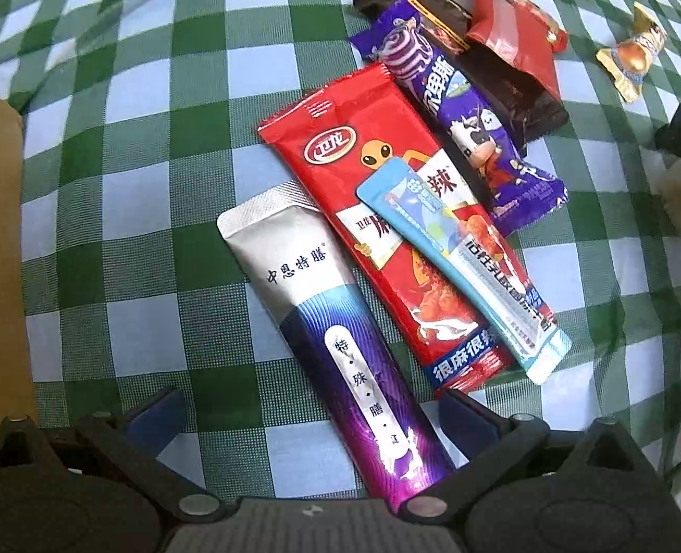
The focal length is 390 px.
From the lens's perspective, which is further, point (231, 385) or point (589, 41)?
point (589, 41)

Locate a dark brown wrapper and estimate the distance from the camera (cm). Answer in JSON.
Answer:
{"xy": [498, 75], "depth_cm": 15.4}

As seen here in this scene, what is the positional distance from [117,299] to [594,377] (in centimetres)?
21.5

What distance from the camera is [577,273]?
15.9 cm

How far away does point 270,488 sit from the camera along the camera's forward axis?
0.434 ft

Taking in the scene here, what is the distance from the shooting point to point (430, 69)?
0.145 metres

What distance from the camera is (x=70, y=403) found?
129 millimetres

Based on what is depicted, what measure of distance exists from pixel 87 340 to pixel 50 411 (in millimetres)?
40

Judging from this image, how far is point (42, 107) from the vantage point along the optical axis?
0.479 ft

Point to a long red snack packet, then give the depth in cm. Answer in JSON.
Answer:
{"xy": [328, 177], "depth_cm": 14.7}

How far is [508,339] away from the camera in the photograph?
133mm

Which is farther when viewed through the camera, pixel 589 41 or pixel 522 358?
pixel 589 41

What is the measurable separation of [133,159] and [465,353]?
0.525 feet

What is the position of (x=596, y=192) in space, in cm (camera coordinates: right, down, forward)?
(13.5, -4.6, 16.8)

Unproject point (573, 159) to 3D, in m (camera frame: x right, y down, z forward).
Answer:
(0.122, -0.062, 0.169)

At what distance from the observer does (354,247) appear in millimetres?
145

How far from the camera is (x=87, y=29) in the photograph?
15.1 centimetres

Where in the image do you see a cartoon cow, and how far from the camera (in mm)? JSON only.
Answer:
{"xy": [478, 148], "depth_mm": 143}

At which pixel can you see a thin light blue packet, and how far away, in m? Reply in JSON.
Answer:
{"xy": [461, 262], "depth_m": 0.140}

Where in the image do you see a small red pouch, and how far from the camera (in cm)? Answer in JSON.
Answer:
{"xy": [514, 38], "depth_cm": 14.8}

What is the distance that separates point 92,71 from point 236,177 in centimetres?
10.8

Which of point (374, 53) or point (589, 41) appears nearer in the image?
point (374, 53)
